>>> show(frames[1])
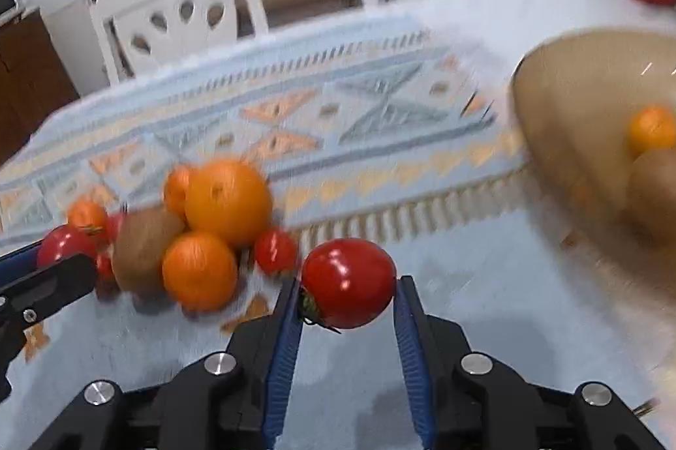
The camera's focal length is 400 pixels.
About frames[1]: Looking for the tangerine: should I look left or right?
Left.
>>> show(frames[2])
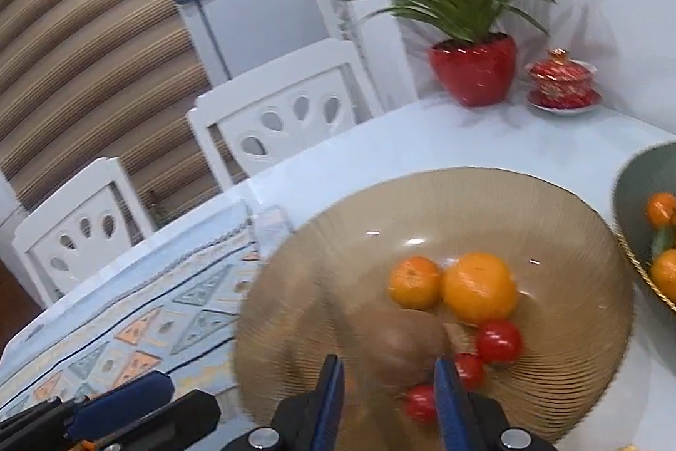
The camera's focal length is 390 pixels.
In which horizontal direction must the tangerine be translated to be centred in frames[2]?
Left.
